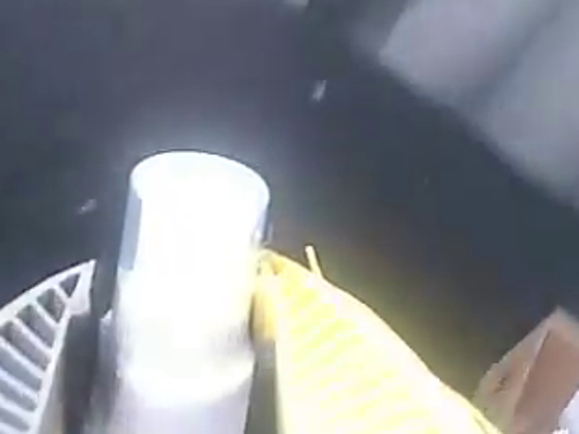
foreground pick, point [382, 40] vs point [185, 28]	point [185, 28]
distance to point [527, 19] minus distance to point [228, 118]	10.1 centimeters
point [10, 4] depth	41.5 centimeters
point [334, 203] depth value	43.4 centimeters
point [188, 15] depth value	47.3 centimeters
